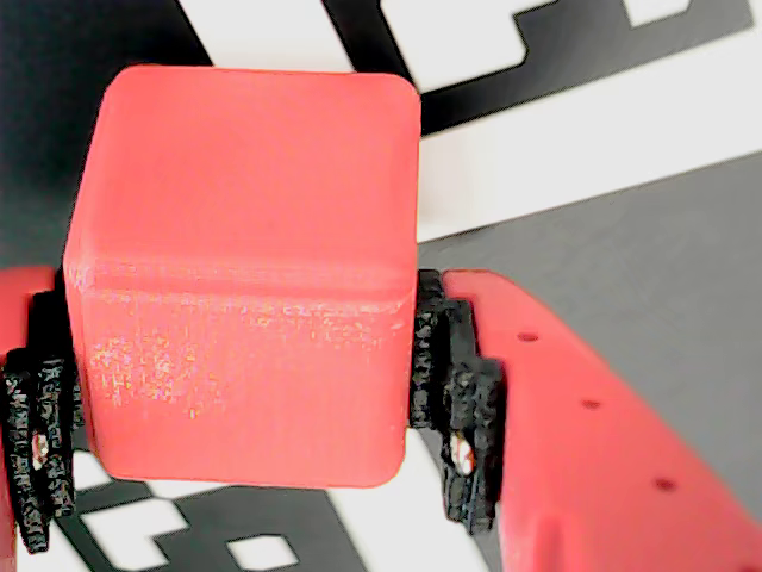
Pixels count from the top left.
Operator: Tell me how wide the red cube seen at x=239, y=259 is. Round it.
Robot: 5 centimeters
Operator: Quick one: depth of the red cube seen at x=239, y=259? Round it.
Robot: 11 centimeters
